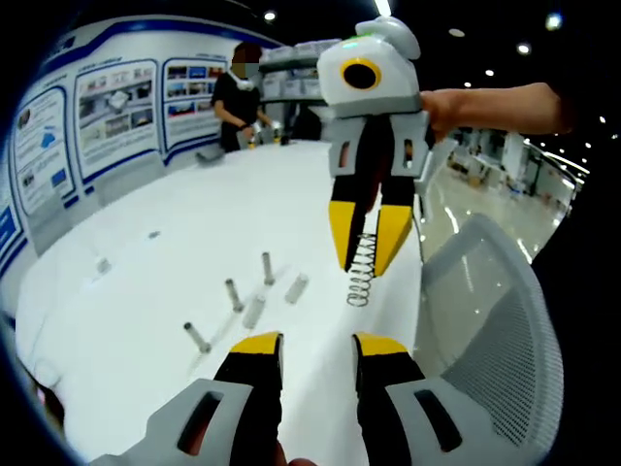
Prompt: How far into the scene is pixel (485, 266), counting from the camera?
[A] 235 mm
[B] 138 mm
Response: [A]

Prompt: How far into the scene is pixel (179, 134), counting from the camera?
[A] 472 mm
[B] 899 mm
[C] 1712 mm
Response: [C]

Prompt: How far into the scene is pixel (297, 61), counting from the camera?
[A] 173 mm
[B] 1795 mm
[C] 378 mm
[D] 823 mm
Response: [B]

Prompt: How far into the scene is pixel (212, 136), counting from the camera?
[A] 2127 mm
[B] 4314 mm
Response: [A]

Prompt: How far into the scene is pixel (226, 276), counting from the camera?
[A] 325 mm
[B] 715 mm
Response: [A]

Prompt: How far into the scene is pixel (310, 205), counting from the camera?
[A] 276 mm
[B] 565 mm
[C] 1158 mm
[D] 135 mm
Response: [B]

